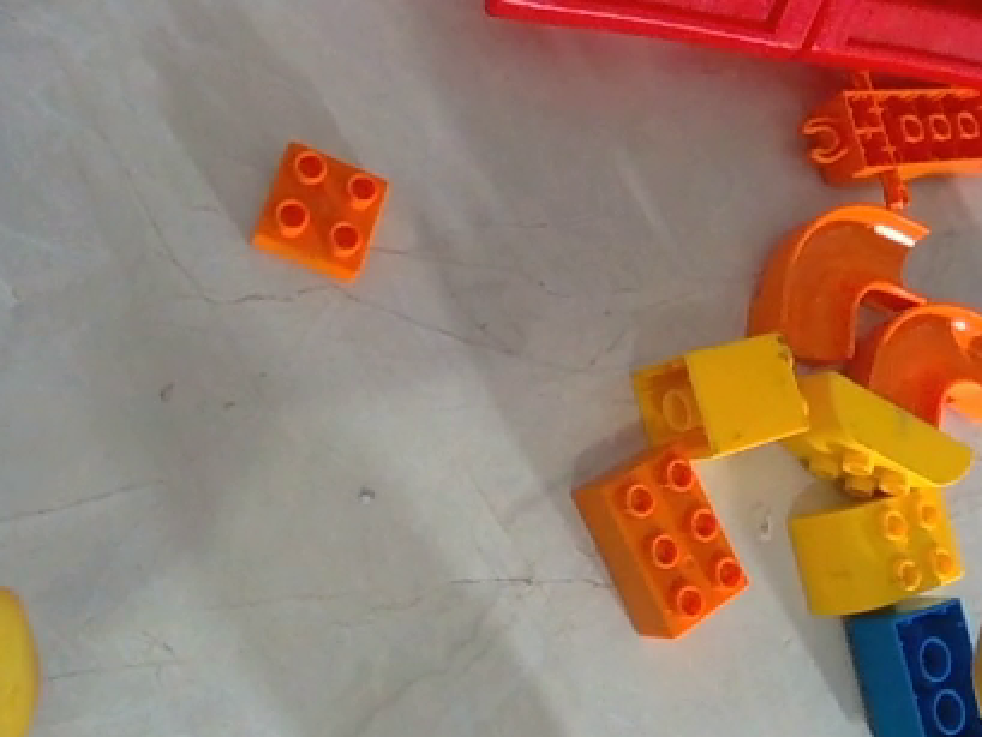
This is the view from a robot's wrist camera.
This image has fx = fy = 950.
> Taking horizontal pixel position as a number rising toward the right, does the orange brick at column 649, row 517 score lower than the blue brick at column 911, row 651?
yes
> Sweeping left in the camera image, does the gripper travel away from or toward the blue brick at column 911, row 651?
away from
